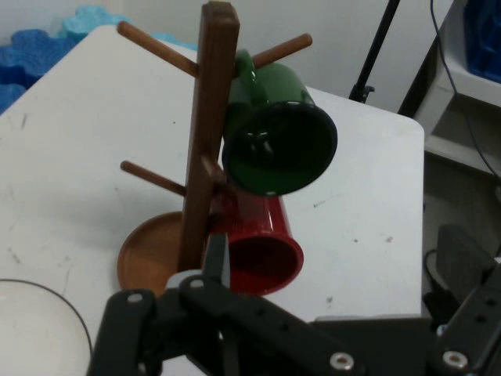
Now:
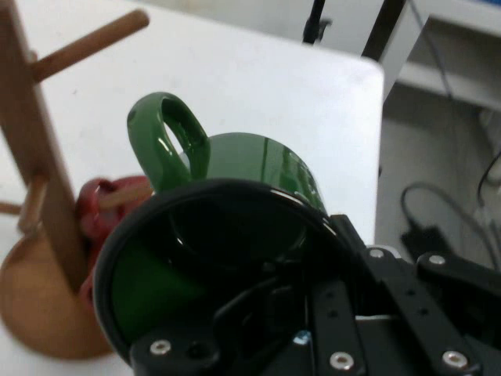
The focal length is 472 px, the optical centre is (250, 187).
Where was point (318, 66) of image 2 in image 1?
[368, 119]
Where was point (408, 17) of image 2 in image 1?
[437, 92]
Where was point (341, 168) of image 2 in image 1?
[392, 199]
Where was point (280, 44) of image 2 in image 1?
[337, 99]
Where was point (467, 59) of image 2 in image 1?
[486, 138]
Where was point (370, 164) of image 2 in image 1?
[416, 198]
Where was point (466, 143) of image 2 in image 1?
[484, 215]
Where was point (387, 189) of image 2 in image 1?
hidden
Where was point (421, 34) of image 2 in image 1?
[444, 114]
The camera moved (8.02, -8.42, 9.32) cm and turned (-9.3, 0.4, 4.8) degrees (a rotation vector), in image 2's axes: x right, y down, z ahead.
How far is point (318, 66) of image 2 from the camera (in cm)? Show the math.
In image 1: (368, 119)
Lens distortion: small
With the camera's turn undone = (368, 119) rotated by (9.3, -0.4, -4.8) degrees = (359, 28)
Disparity in x = 359 - 318 = 41 px
Pixels from centre = 359 - 250 = 109 px
Depth = (focal length × move right - pixels from centre × move ahead) / disparity = (472 × 8.02 - 109 × 9.32) / 41 = (3785.44 - 1015.88) / 41 = 2769.56 / 41 = 67.6 cm
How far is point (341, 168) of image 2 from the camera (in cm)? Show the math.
In image 1: (392, 199)
Lens distortion: small
With the camera's turn undone = (392, 199) rotated by (9.3, -0.4, -4.8) degrees = (387, 110)
Disparity in y = 110 - 168 = -58 px
Pixels from centre = 110 - 187 = -77 px
Depth = (focal length × move down - pixels from centre × move ahead) / disparity = (472 × (-8.42) - (-77) × 9.32) / (-58) = (-3974.24 - (-717.64)) / (-58) = -3256.6 / (-58) = 56.1 cm
